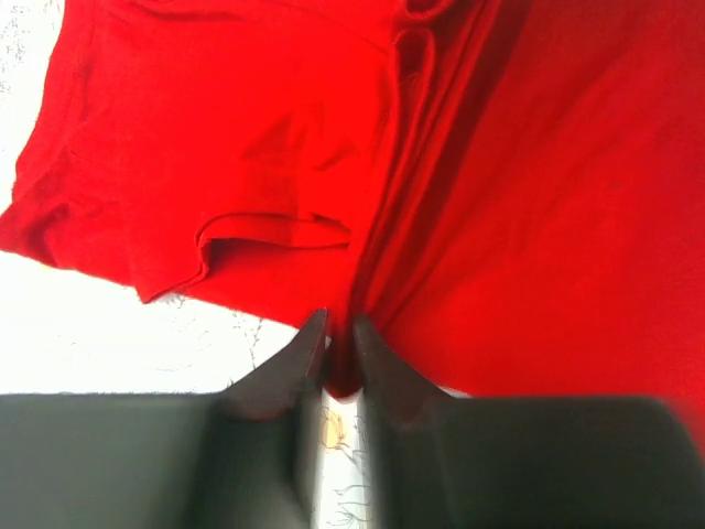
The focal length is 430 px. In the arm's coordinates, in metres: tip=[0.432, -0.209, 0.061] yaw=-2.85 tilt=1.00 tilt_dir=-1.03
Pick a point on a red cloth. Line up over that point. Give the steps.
Red cloth: pixel (474, 175)
Spot straight below the gripper: (346, 319)
Gap right in the picture ≈ 0.044 m
Gap up in the picture ≈ 0.055 m
Picture right, in the arm's axes = (cos(yaw), sin(yaw)) = (cos(-2.85), sin(-2.85)) = (-0.958, -0.287)
Picture up, in the arm's axes = (-sin(yaw), cos(yaw)) = (0.287, -0.958)
Move = gap right × picture right + gap up × picture up = 0.044 × (-0.958, -0.287) + 0.055 × (0.287, -0.958) = (-0.026, -0.065) m
New position = tip + move = (0.432, -0.209) + (-0.026, -0.065) = (0.406, -0.274) m
Length of the move = √((-0.026)² + (-0.065)²) = 0.070 m
Lined up before moving (within 0.02 m)? 0.070 ≥ 0.02, so no
